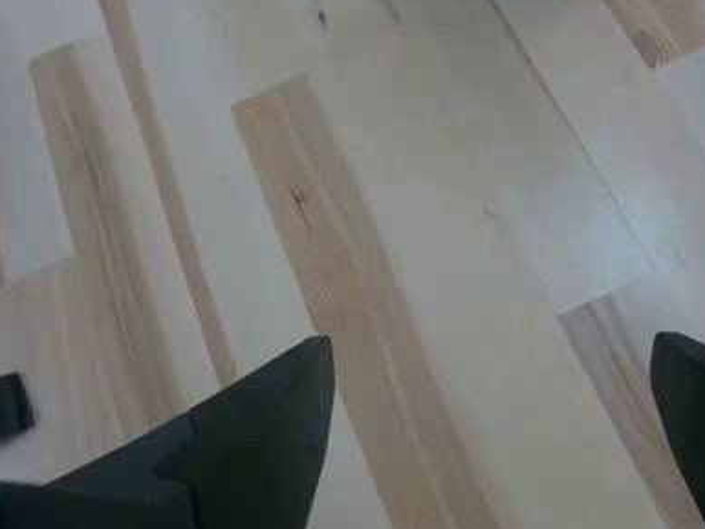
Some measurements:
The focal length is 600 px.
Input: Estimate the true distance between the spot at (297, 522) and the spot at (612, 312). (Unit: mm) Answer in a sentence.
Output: The spot at (297, 522) and the spot at (612, 312) sit about 172 mm from each other.
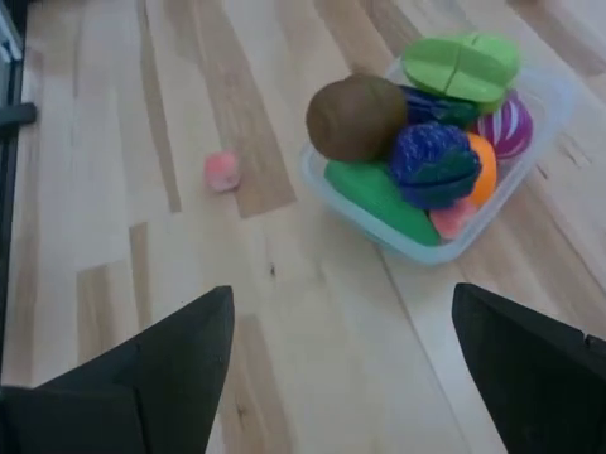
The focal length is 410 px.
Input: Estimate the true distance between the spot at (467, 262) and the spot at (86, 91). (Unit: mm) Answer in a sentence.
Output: The spot at (467, 262) and the spot at (86, 91) sit about 394 mm from each other.
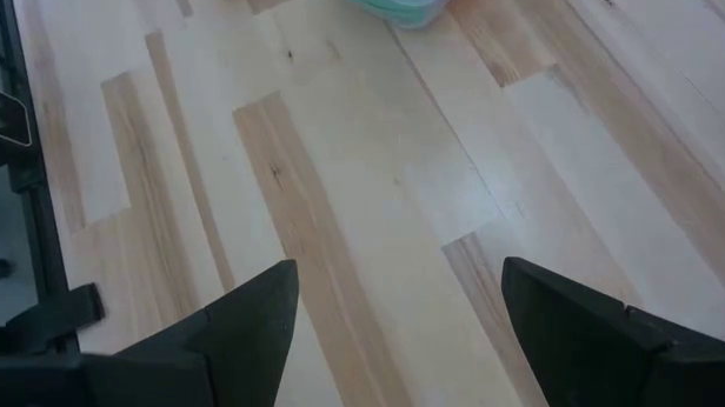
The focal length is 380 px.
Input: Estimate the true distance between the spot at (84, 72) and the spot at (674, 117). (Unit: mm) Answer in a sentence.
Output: The spot at (84, 72) and the spot at (674, 117) sit about 430 mm from each other.
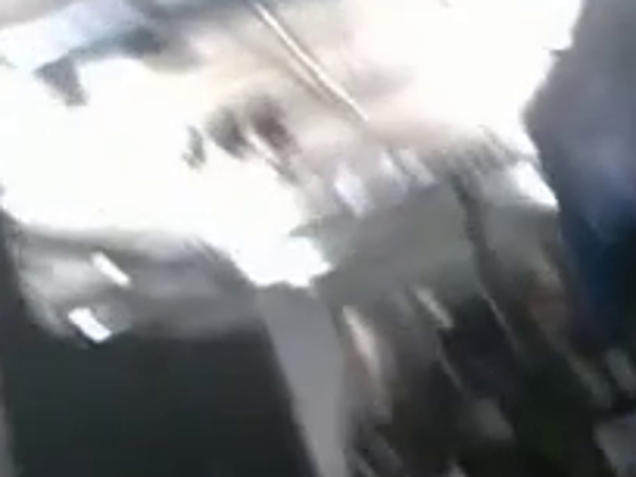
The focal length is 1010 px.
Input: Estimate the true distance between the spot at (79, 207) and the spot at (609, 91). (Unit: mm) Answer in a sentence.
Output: The spot at (79, 207) and the spot at (609, 91) sit about 3210 mm from each other.
